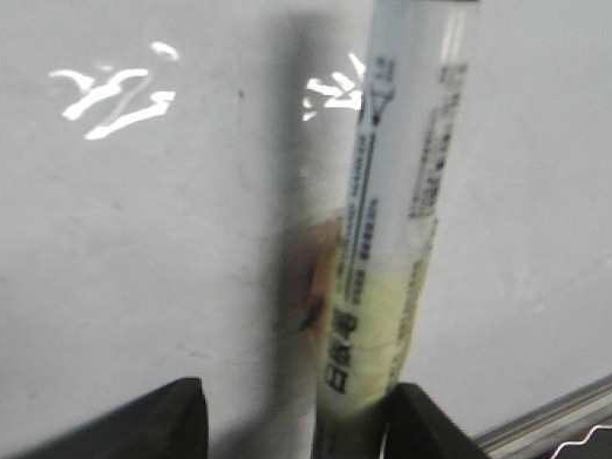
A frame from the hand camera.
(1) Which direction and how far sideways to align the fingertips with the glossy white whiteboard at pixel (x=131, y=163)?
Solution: Left 1.0in.
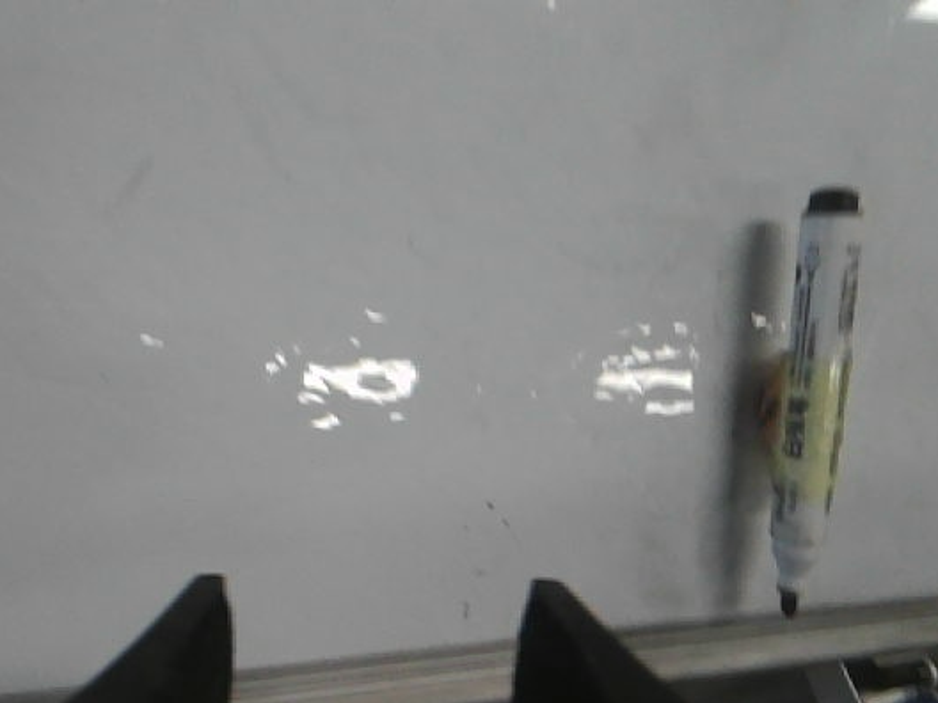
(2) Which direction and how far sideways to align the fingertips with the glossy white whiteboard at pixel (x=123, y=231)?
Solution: Left 2.3in.
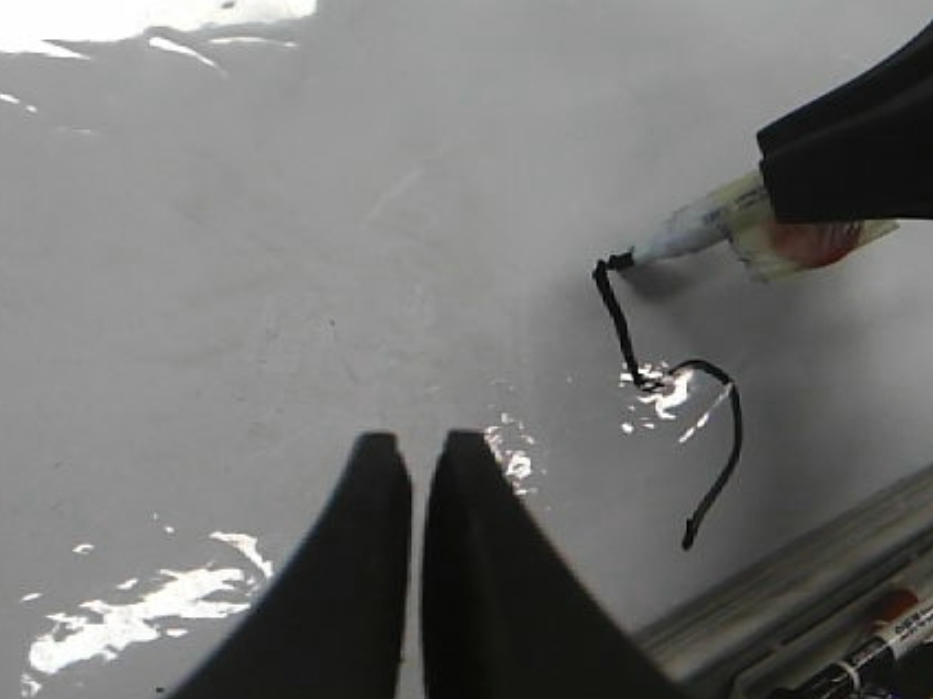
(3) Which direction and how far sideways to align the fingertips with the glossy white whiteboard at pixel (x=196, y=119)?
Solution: Left 2.3in.
